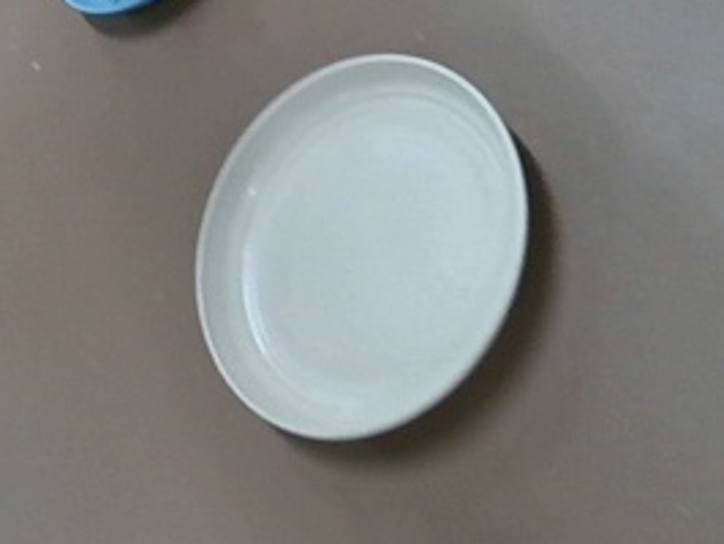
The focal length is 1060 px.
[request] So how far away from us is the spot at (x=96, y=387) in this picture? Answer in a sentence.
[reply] Along the camera's viewing axis, the spot at (x=96, y=387) is 0.652 m out.
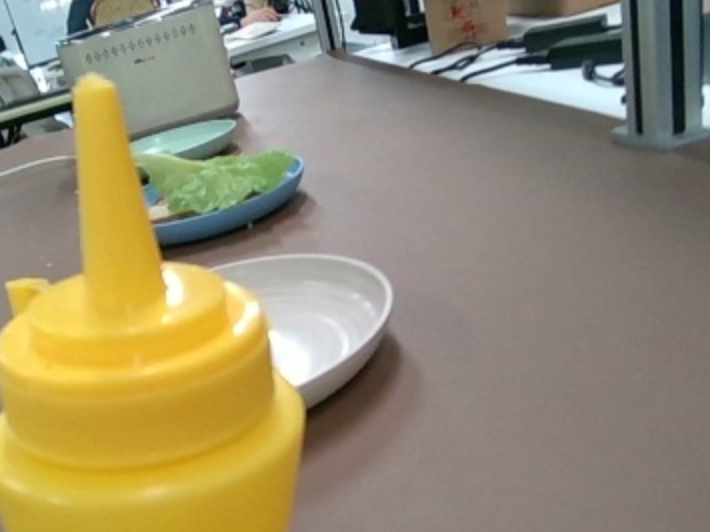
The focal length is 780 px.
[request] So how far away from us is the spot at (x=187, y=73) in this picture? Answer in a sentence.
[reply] Along the camera's viewing axis, the spot at (x=187, y=73) is 1.187 m out.
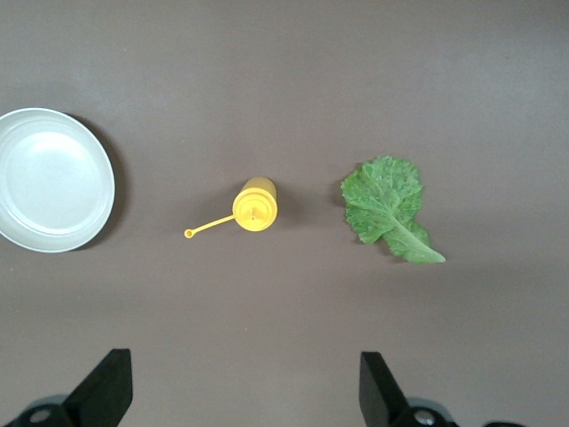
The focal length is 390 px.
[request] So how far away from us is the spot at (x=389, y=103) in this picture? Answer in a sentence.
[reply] Along the camera's viewing axis, the spot at (x=389, y=103) is 0.537 m out.
